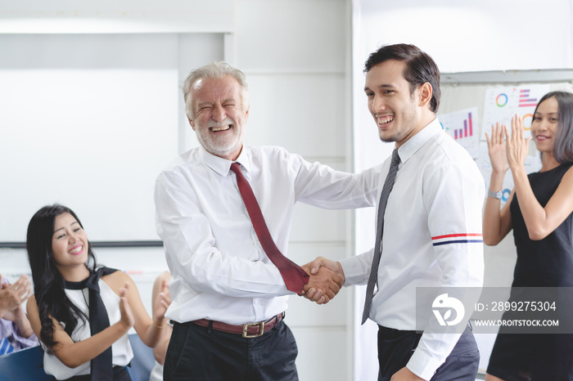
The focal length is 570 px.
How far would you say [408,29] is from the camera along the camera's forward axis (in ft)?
11.5

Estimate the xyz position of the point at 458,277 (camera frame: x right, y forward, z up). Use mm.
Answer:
(466, 1531, -236)

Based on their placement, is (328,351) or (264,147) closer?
(264,147)

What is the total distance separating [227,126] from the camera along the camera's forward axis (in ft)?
6.91

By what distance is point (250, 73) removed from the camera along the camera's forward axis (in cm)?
368

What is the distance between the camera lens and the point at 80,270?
2605 millimetres

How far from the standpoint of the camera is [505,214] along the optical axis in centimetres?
272

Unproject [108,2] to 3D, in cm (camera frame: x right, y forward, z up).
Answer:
(-112, 357, 118)

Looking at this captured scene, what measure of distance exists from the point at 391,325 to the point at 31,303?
5.42 feet

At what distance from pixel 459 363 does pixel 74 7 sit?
3.12 m

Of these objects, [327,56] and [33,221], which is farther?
[327,56]

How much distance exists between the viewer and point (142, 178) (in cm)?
376

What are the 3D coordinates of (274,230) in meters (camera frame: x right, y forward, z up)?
(-0.05, 2.17, -0.15)

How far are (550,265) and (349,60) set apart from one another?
176 centimetres

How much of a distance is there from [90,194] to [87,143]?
0.34 metres

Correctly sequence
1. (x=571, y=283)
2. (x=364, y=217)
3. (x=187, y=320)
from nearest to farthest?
(x=187, y=320) → (x=571, y=283) → (x=364, y=217)

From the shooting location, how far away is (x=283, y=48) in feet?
12.1

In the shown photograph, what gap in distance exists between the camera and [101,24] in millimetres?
3580

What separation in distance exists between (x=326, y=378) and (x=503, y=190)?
1.65m

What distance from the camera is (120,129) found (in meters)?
3.76

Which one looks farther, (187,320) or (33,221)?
(33,221)

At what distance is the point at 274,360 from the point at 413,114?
1.02m

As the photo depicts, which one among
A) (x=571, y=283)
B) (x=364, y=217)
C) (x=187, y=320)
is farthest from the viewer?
(x=364, y=217)
